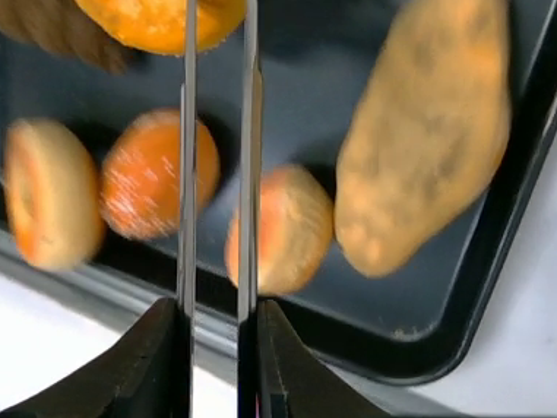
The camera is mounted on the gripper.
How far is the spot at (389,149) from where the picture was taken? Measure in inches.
9.6in
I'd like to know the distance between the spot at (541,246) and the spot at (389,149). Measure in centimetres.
9.0cm
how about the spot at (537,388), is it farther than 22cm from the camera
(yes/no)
yes
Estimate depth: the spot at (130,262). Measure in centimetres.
34.9cm
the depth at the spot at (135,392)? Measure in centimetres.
8.6cm
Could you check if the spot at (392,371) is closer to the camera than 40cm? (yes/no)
yes
